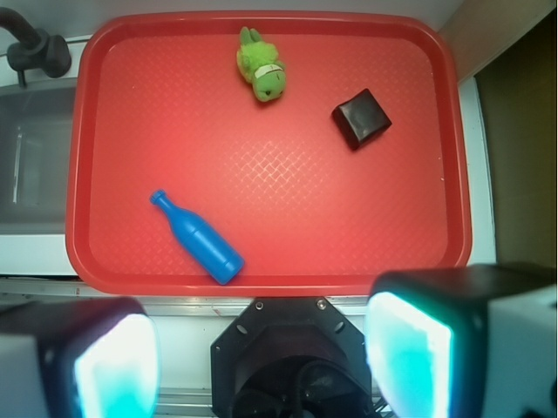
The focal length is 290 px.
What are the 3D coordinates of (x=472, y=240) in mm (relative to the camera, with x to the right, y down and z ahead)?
(216, 29, 288)

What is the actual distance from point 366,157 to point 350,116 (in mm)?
46

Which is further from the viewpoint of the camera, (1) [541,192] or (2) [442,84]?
(2) [442,84]

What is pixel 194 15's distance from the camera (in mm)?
302

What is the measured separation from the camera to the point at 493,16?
0.231 meters

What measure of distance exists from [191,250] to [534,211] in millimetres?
332

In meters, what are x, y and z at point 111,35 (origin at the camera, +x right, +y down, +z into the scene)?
(-0.172, -0.199, 0.303)

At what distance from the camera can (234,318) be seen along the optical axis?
286mm

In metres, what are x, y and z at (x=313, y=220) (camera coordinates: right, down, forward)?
(0.049, 0.008, 0.293)

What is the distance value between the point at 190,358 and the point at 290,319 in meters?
0.110

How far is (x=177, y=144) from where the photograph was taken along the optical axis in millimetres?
298

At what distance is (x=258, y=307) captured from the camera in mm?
276

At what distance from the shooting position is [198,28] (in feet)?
1.009

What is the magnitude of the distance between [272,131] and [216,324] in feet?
0.672

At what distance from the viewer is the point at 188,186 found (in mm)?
294

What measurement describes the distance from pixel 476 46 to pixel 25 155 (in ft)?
1.615

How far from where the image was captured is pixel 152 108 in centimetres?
30.2

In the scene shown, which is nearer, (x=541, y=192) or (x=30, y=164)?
(x=541, y=192)

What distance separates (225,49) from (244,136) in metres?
0.103

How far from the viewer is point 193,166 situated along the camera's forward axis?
296 mm
